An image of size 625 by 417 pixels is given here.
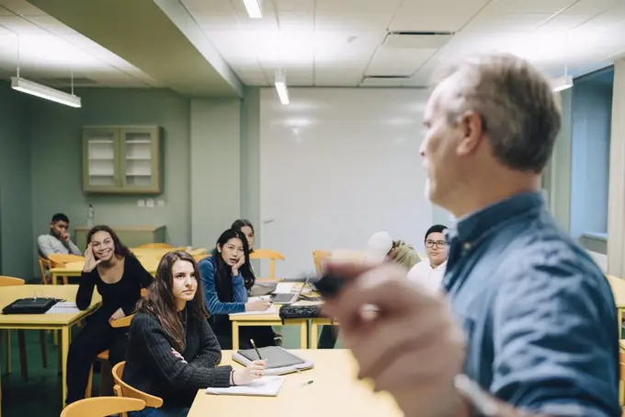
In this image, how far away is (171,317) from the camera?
2.60m

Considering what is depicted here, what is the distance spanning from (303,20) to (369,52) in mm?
1256

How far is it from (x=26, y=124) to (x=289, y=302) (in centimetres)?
582

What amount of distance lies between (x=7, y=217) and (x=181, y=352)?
18.6 ft

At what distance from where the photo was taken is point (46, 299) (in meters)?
3.55

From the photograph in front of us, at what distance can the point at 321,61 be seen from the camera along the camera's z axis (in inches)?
224

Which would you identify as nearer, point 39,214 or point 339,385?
point 339,385

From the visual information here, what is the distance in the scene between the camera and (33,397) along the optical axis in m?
3.73

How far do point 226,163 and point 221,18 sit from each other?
123 inches

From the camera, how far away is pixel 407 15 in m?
4.06

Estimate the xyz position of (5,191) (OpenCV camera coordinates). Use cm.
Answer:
(-417, -22, 697)

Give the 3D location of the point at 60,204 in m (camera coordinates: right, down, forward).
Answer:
(-3.71, -0.05, 7.57)

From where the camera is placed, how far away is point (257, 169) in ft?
24.3

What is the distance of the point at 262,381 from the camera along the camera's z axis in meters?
2.25

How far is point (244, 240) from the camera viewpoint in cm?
399

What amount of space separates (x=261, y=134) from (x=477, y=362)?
23.0 feet

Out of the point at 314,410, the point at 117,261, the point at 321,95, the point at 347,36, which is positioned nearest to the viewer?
the point at 314,410

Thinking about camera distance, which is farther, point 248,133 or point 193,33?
point 248,133

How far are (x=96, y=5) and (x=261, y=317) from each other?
2234 mm

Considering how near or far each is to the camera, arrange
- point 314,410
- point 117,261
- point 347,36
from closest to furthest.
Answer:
point 314,410, point 117,261, point 347,36

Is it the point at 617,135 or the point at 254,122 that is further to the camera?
the point at 254,122

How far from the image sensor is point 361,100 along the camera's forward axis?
7.26 meters

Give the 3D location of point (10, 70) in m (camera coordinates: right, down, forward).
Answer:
(-3.71, -1.69, 6.32)
